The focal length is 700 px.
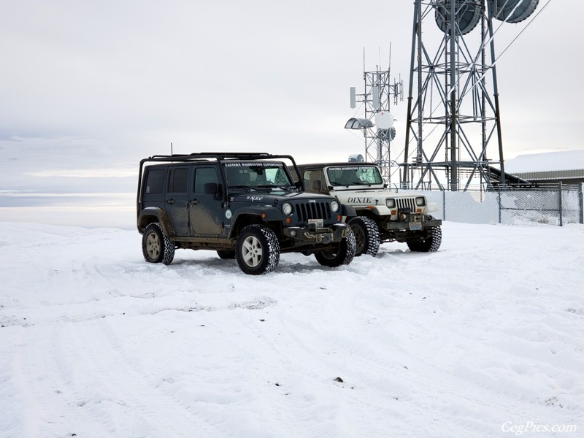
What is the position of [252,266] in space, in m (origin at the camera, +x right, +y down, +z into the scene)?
(-0.66, 0.81, 11.94)

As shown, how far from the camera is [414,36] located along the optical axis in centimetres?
3691

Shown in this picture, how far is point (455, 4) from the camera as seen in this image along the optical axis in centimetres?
3694

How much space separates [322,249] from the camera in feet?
41.4

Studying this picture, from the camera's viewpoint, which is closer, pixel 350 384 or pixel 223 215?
pixel 350 384

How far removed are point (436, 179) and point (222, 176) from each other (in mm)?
24787

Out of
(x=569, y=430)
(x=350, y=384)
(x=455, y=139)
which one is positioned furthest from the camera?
(x=455, y=139)

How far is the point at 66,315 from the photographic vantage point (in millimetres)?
8703

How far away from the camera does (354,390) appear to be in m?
5.39

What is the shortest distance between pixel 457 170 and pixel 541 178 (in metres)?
20.0

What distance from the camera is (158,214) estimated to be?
13.8m

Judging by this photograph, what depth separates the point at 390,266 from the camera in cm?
1295

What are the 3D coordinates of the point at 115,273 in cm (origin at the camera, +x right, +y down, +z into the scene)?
(-321, 99, 1278)

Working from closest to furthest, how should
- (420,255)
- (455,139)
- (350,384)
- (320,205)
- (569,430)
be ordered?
(569,430) → (350,384) → (320,205) → (420,255) → (455,139)

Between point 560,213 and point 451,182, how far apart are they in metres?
9.31

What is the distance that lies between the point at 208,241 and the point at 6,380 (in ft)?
24.4

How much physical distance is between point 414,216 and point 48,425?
36.8ft

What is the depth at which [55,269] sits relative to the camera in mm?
13695

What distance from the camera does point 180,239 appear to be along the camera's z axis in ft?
44.8

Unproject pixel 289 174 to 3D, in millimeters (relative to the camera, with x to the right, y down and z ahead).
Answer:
(-50, -856, 13609)

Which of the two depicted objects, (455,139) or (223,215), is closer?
(223,215)

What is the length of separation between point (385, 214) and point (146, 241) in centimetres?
503

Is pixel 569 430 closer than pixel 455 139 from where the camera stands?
Yes
